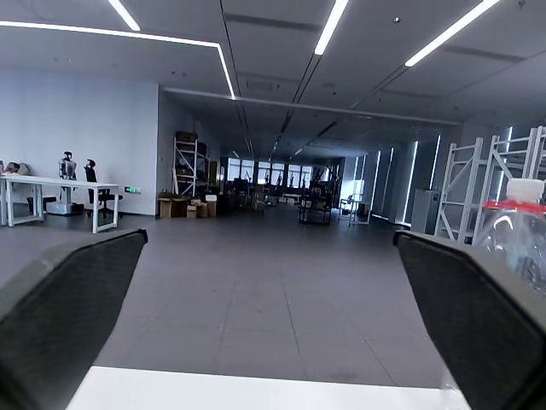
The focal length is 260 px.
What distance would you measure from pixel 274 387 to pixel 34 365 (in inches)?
13.62

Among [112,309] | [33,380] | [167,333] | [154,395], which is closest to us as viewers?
[33,380]

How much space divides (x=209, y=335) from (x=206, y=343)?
0.08 m

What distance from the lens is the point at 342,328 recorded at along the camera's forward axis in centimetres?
163.4

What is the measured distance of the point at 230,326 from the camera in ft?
5.13

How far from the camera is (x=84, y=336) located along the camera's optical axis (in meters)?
0.06

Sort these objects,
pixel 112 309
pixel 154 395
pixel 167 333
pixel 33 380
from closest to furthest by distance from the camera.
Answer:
pixel 33 380
pixel 112 309
pixel 154 395
pixel 167 333

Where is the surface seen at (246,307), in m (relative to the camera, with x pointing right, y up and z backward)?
(-0.175, -0.606, -1.804)

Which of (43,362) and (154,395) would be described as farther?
(154,395)

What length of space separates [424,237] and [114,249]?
9.5 centimetres

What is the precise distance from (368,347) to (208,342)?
904mm

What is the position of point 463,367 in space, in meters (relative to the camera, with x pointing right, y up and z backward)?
(0.047, -0.036, -0.064)

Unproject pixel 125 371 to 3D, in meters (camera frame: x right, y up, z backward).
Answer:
(-0.194, -0.201, -0.343)

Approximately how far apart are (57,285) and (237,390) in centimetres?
33.9

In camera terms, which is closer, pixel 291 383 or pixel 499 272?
pixel 499 272

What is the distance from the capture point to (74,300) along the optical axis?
0.06 m

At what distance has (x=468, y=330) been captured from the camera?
0.200ft

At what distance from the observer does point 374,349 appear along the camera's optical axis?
4.800 ft

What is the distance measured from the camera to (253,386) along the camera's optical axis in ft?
1.10

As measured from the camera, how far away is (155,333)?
1445mm

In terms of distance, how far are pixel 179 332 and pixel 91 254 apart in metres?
1.61

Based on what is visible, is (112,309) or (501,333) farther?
(112,309)

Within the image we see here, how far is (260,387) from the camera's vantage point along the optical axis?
1.096 feet
